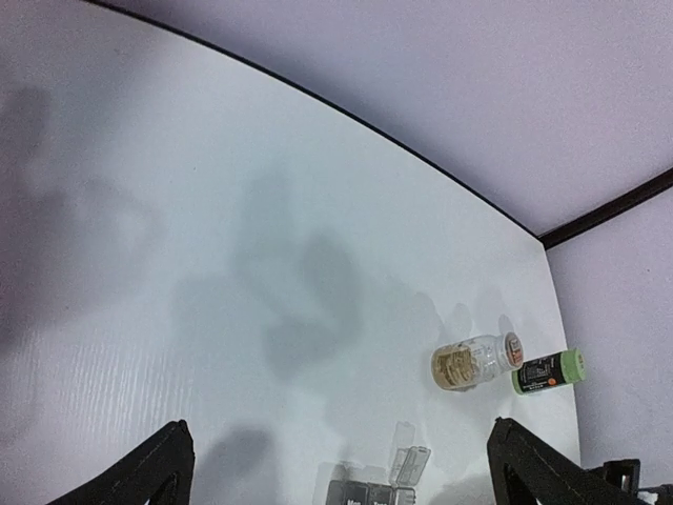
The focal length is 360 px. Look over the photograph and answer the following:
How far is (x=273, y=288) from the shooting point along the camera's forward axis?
0.303 metres

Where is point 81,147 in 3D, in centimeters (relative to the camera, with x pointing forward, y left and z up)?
(24.2, 20.4, 8.7)

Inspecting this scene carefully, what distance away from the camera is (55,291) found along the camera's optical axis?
0.196 m

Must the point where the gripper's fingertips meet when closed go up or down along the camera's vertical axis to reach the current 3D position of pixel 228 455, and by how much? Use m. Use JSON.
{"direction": "down", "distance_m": 0.089}

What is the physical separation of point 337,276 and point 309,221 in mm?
60

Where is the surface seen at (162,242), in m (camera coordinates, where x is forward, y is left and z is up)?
(0.259, 0.128, 0.009)

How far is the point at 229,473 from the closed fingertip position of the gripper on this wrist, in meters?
0.176

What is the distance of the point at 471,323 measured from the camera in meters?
0.455

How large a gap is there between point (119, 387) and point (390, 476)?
0.809ft

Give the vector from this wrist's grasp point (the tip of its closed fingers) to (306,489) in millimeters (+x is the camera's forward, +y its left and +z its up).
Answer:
(150, 19, -131)

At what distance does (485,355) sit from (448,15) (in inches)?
15.66

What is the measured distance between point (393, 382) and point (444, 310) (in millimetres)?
133

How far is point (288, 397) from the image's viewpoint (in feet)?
0.885

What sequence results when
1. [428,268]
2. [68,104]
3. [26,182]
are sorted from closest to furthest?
1. [26,182]
2. [68,104]
3. [428,268]

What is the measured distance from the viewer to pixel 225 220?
0.988 feet

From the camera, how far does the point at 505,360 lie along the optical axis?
12.21 inches

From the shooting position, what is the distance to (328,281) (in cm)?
34.2

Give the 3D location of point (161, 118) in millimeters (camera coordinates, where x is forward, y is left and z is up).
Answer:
(299, 157, 127)

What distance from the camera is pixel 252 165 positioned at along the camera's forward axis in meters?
0.343

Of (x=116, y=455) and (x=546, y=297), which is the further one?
(x=546, y=297)

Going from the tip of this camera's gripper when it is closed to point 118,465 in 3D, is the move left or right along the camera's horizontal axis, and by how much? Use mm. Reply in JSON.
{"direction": "left", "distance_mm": 53}

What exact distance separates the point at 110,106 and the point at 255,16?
0.218 metres

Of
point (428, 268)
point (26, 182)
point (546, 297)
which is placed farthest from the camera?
point (546, 297)

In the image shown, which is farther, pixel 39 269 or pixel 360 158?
pixel 360 158

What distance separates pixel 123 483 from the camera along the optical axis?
6.0 centimetres

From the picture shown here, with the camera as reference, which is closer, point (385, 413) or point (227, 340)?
point (227, 340)

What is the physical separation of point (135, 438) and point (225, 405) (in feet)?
0.233
